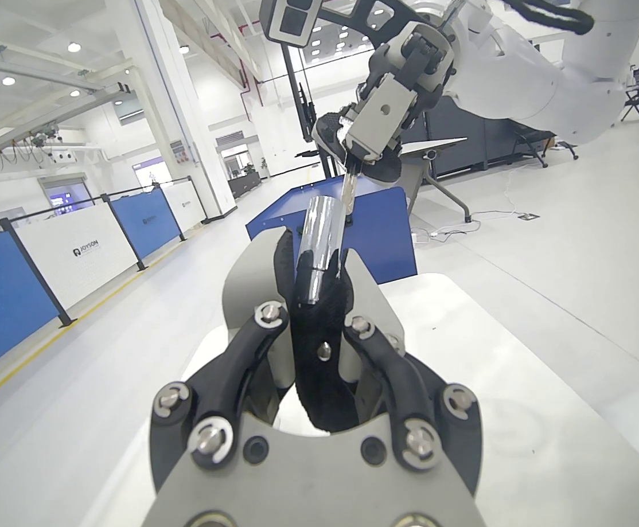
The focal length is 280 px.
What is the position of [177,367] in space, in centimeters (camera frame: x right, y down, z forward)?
(-85.0, 62.2, 162.8)

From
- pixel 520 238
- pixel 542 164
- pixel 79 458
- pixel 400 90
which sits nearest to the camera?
pixel 400 90

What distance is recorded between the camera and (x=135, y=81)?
14.772ft

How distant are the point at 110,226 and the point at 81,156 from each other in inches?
135.97

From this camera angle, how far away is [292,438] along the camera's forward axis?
60mm

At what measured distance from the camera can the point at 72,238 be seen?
3024 millimetres

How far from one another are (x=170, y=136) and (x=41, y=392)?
5157mm

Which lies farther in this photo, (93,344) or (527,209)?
(527,209)

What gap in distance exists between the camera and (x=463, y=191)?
11.043 feet

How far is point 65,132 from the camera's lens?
17.421 feet

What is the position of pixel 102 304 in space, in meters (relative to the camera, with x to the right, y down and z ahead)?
(-2.492, 0.470, 3.066)

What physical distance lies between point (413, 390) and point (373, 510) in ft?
0.10

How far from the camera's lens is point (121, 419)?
4.348 ft

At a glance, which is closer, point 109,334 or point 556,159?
point 109,334

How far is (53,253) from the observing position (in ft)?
9.07

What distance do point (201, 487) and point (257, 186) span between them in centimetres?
804.5

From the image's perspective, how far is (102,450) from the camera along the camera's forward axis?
1165 millimetres

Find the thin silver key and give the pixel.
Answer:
(348, 187)

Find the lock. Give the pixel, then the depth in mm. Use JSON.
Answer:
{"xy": [318, 224], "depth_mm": 127}
